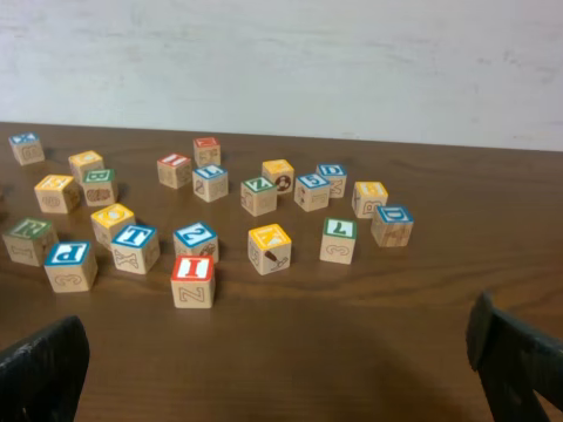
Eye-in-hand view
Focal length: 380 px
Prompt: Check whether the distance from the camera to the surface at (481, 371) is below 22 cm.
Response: yep

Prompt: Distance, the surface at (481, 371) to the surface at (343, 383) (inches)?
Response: 7.1 in

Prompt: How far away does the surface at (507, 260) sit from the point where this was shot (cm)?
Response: 37.2 cm

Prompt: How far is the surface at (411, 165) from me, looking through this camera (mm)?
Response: 539 mm

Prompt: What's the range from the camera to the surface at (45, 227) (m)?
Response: 0.333 m

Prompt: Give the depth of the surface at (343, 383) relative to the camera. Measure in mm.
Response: 256 mm

